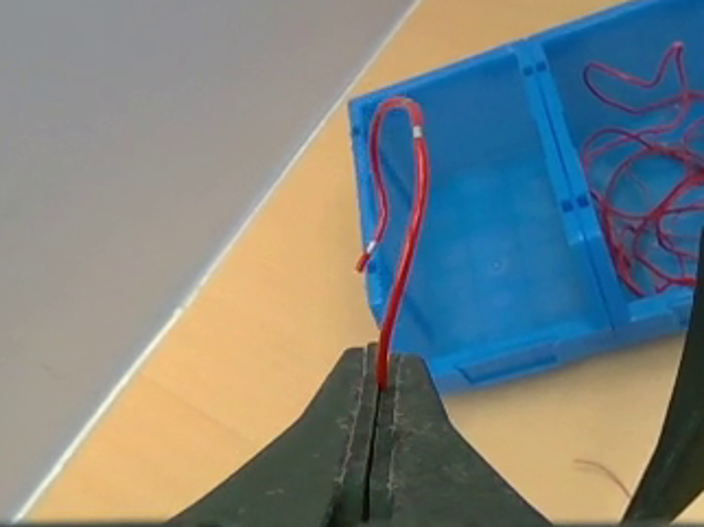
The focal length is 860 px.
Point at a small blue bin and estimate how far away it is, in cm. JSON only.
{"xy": [517, 294], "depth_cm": 67.6}
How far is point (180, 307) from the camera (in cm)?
79.0
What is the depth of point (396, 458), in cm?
9.5
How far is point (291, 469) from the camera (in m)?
0.092
